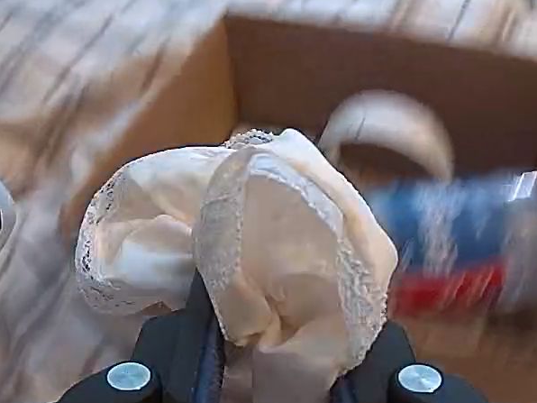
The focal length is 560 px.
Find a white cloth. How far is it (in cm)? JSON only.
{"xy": [295, 261], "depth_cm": 9.3}
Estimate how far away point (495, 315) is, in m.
0.246
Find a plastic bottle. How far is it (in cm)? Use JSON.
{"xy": [475, 244], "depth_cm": 21.9}
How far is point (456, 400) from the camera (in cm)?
7.2
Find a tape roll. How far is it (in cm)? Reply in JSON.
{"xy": [389, 122], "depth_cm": 29.1}
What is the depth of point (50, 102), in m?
0.413
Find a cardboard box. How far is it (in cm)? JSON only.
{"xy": [264, 73], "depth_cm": 35.6}
